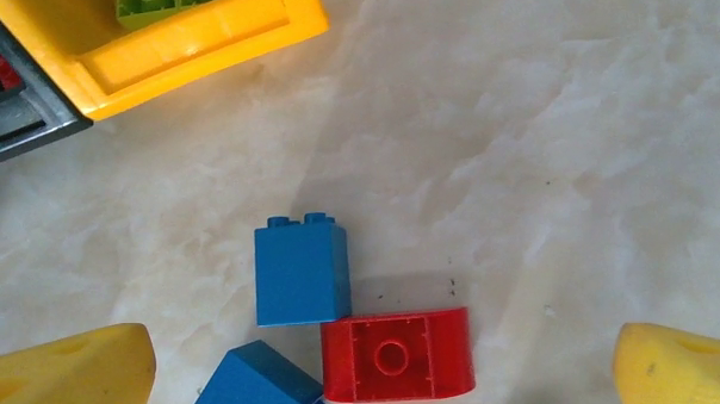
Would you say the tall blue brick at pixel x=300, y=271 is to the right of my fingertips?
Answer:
Nope.
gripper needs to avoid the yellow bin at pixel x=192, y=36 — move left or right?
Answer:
Right.
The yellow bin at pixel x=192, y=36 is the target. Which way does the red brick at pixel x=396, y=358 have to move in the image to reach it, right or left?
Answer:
Left.
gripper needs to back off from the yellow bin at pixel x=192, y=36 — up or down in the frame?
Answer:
Down.
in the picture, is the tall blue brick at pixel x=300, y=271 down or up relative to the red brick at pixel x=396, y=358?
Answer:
Up.
